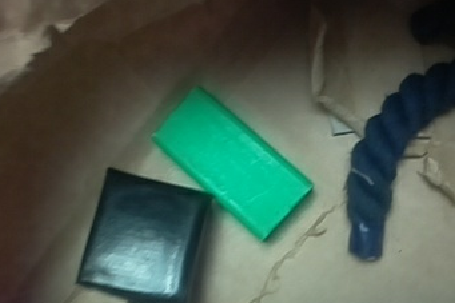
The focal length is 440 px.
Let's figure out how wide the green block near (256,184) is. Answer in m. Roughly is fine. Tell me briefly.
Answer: To fit around the green block near (256,184), the fingers should spread 0.03 metres.
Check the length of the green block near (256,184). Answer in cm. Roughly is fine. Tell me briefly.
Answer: The overall length of the green block near (256,184) works out to 6 centimetres.
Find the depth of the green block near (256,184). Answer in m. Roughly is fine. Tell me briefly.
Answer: The green block near (256,184) appears at a camera distance of 0.17 metres.
